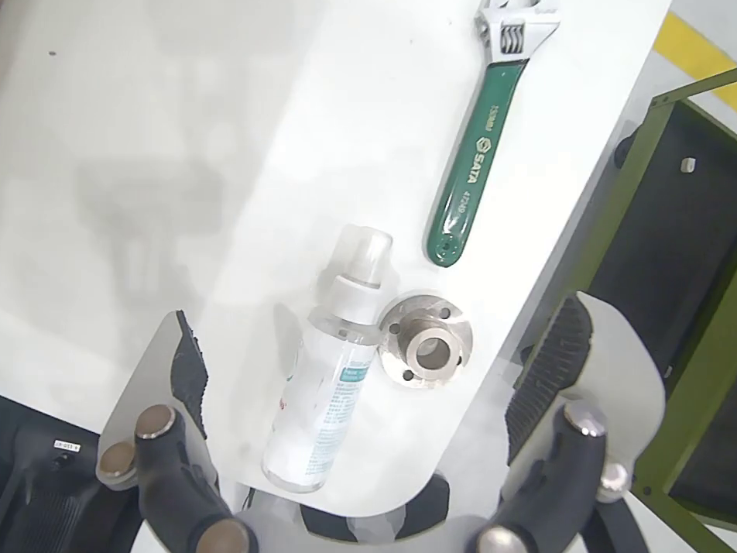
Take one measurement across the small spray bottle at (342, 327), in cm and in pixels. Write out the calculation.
True size ≈ 14.3 cm
Endpoints: (288, 490), (375, 230)
Apparent size = sqrt((375 - 288)^2 + (490 - 230)^2) = 274 px
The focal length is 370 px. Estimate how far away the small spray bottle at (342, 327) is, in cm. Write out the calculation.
Depth = focal length * true size / apparent size = 370 * 14.3 / 274 = 19.3 cm
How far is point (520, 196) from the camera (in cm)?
20.8
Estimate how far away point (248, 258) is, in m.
0.204
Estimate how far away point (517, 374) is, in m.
0.918
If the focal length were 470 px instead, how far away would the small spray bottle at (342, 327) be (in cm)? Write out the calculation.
Depth = focal length * true size / apparent size = 470 * 14.3 / 274 = 24.5 cm
